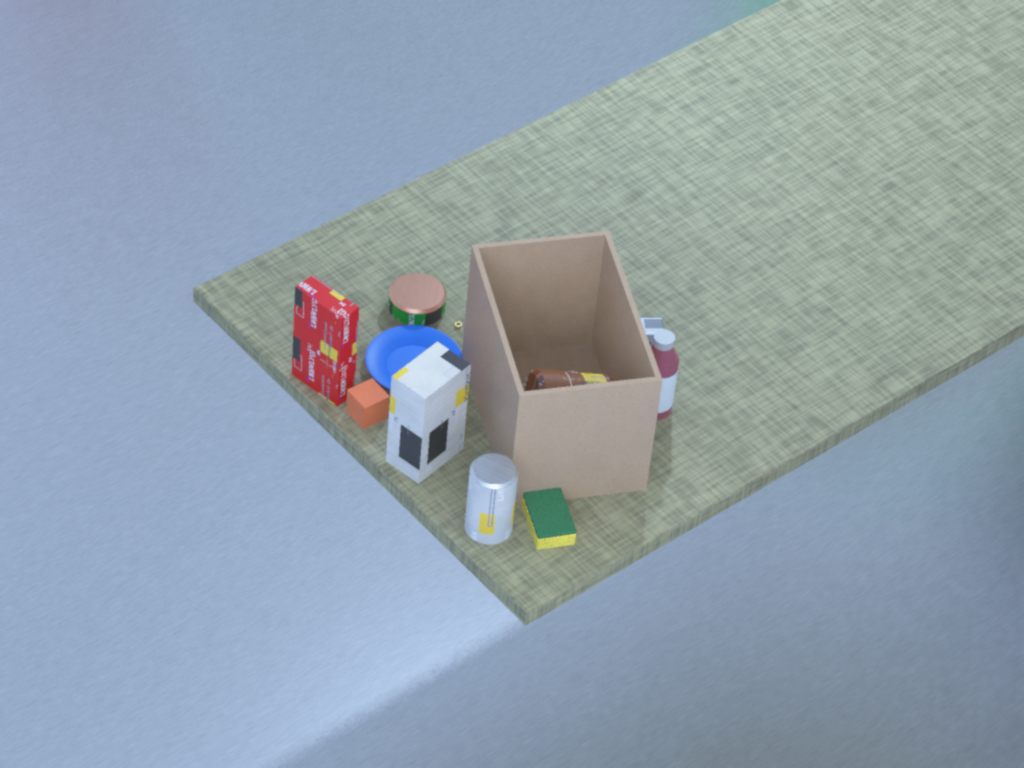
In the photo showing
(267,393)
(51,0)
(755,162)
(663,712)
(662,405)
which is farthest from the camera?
(51,0)

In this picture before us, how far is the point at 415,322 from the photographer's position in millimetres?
5005

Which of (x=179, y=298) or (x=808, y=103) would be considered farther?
(x=179, y=298)

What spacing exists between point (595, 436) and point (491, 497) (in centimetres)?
17.6

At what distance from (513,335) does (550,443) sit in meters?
0.304

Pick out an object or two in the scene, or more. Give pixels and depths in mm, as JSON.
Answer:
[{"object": "block", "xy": [367, 403], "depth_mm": 4841}, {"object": "box", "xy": [324, 340], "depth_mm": 4824}]

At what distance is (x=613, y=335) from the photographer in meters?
4.877

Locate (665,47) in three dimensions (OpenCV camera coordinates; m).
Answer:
(0.311, -0.682, 6.965)

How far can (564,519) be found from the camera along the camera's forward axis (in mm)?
4733

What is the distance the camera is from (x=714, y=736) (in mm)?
5722

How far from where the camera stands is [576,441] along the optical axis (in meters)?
4.717

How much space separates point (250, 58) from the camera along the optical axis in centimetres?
684.6

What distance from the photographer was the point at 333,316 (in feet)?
15.671

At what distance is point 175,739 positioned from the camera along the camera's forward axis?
221.81 inches

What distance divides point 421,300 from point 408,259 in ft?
0.422

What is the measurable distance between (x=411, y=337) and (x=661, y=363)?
1.266ft

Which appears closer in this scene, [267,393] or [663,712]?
[663,712]

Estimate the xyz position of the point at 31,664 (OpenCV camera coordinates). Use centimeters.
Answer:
(-80.0, 46.7, 572.2)
